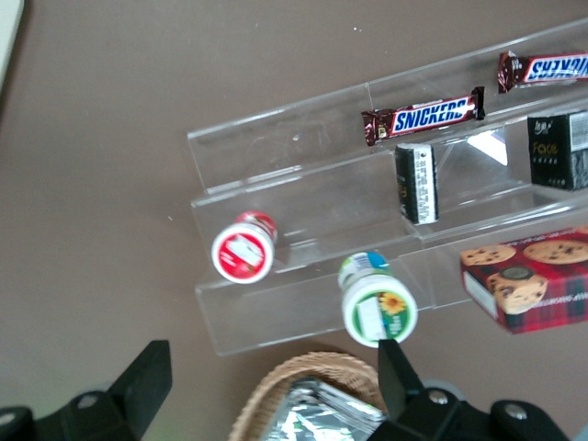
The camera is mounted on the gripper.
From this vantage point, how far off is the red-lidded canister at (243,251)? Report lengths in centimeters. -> 32.2
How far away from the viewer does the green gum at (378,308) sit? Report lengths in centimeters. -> 26.5
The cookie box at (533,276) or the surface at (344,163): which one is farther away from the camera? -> surface at (344,163)
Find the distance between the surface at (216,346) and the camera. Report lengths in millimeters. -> 366
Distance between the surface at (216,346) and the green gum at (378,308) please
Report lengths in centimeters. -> 18.9
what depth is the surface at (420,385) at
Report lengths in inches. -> 4.1
